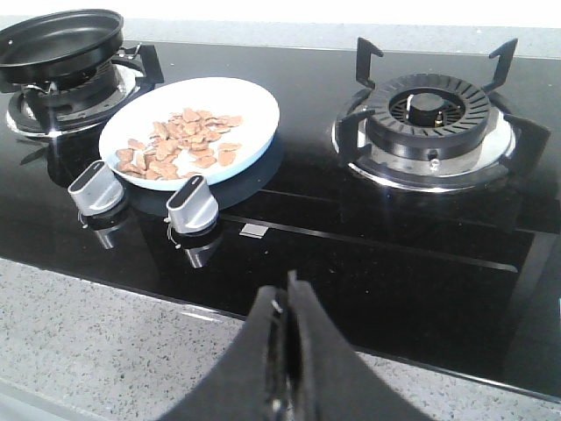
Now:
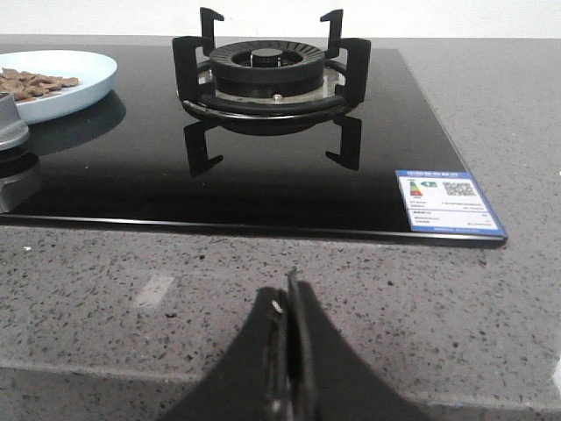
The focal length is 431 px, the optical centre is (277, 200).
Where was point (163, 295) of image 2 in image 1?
out of view
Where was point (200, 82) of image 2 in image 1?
[358, 145]
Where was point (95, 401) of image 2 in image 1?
out of view
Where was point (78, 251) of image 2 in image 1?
hidden
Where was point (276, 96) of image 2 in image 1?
[434, 161]
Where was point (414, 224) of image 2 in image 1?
out of view
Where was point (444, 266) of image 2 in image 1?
out of view
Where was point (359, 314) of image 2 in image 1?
out of view
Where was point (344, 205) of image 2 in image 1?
[503, 343]
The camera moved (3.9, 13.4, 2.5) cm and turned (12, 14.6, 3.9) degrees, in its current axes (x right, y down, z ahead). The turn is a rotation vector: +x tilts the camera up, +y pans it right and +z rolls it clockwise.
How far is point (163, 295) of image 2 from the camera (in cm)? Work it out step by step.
Match in image 1: out of view, so can't triangulate
Estimated depth ≈ 19.6 cm
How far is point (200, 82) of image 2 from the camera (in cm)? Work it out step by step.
Match in image 1: (358, 145)
Lens distortion: small
Without the rotation = (358, 145) rotated by (-12, -14.6, -3.9) degrees = (246, 235)
Parallax in y = 235 - 82 = 153 px
Pixels from centre = 235 - 200 = 35 px
Depth = (focal length × move down - pixels from centre × move ahead) / parallax = (431 × 13.4 - 35 × 2.5) / 153 = (5775.4 - 87.5) / 153 = 5687.9 / 153 = 37.2 cm
